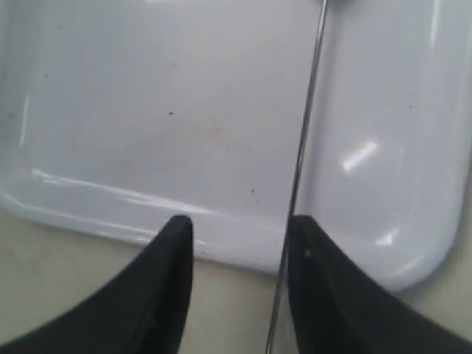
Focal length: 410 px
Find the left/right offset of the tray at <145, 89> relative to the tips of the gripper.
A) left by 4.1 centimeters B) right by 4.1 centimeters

A) left by 4.1 centimeters

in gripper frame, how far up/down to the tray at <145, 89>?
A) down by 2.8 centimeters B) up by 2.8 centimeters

B) up by 2.8 centimeters

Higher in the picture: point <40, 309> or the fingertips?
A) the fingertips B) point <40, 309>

A) the fingertips

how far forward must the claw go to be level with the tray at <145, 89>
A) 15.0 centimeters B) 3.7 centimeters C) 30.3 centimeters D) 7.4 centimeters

D) 7.4 centimeters

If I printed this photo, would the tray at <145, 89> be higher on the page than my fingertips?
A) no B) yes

B) yes

